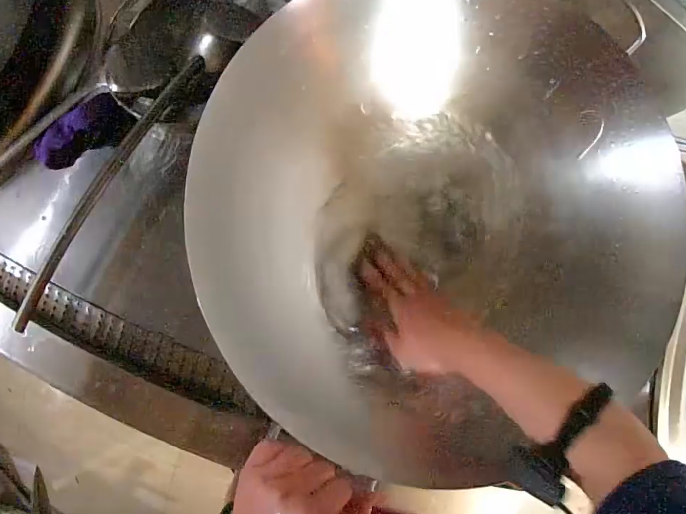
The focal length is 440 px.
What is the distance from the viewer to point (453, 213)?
1.877ft

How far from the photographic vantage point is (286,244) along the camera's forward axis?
47.2 centimetres

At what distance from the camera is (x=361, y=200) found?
55.4 cm

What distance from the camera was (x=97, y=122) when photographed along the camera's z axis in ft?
1.811

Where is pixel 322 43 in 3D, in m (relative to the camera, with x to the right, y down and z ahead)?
(-0.027, -0.242, 0.455)

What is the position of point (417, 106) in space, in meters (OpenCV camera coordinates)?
(0.099, -0.205, 0.568)

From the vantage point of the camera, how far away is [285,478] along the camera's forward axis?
0.317m

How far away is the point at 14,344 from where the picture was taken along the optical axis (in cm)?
50.4

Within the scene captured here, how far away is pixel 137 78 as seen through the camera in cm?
55.4

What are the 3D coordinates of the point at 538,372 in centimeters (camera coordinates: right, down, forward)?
(21.4, 12.9, 43.8)

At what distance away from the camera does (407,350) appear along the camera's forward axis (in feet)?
1.514

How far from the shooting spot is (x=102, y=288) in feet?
1.869
